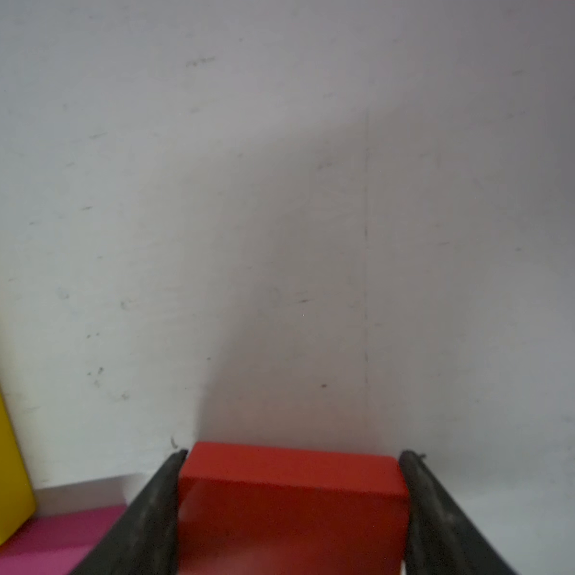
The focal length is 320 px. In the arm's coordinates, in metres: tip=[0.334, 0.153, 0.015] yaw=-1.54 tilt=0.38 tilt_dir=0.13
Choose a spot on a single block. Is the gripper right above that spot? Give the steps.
Single block: at (293, 497)
Where the gripper would land: (301, 472)
Gap right in the picture: about -0.002 m
Gap up in the picture: about 0.003 m
Picture right, in the arm's axes = (cos(yaw), sin(yaw)) = (cos(-1.54), sin(-1.54)) = (0.031, -1.000)
Picture up, in the arm's axes = (-sin(yaw), cos(yaw)) = (1.000, 0.031)
Move = gap right * picture right + gap up * picture up = -0.002 * (0.031, -1.000) + 0.003 * (1.000, 0.031) = (0.003, 0.002) m
Target = tip + move = (0.334, 0.153) + (0.003, 0.002) = (0.337, 0.155) m
Length of the move = sqrt(0.003^2 + 0.002^2) = 0.004 m
Lined up (within 0.02 m)? 0.004 < 0.02, so yes
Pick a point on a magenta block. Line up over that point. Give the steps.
Magenta block: at (48, 540)
Where the gripper would land: (301, 472)
Gap right in the picture: about -0.077 m
Gap up in the picture: about -0.022 m
Picture right, in the arm's axes = (cos(yaw), sin(yaw)) = (cos(-1.54), sin(-1.54)) = (0.031, -1.000)
Picture up, in the arm's axes = (-sin(yaw), cos(yaw)) = (1.000, 0.031)
Move = gap right * picture right + gap up * picture up = -0.077 * (0.031, -1.000) + (-0.022) * (1.000, 0.031) = (-0.024, 0.076) m
Target = tip + move = (0.334, 0.153) + (-0.024, 0.076) = (0.310, 0.229) m
Length of the move = sqrt((-0.024)^2 + 0.076^2) = 0.080 m
Lined up to begin with (within 0.02 m)? 0.080 >= 0.02, so no
